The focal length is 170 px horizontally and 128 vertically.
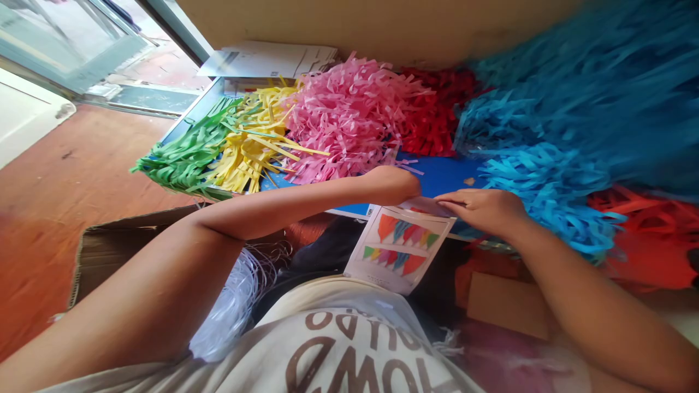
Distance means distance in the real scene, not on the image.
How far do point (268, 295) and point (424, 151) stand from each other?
0.554 m

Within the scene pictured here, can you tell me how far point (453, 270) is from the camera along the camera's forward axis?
1.371ft

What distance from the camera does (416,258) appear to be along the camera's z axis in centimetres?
31.9

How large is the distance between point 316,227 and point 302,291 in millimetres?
544

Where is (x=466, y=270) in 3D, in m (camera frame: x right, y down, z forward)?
(0.357, 0.315, 0.548)

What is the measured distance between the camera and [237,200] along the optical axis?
226 mm

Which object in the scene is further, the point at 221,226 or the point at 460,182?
the point at 460,182

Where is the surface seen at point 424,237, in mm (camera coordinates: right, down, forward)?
(122, 95, 300)

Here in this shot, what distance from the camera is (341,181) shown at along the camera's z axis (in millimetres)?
230

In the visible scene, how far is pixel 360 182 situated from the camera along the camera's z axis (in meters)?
0.230

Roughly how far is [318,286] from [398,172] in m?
0.342

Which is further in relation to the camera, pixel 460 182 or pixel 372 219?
pixel 460 182

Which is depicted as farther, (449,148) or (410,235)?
(449,148)

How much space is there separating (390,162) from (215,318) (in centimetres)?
58.1

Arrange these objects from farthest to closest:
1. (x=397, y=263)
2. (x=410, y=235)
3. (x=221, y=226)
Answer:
1. (x=397, y=263)
2. (x=410, y=235)
3. (x=221, y=226)

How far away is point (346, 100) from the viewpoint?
38.4cm

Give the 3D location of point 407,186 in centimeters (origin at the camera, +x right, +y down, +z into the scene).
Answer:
(7.3, -1.8, 23.8)

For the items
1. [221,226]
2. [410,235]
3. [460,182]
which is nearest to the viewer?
[221,226]

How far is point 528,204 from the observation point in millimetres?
321

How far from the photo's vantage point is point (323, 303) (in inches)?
12.07

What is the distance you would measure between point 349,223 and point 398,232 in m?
0.154

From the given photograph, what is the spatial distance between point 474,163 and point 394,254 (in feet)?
1.034

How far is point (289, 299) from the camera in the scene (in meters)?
0.352
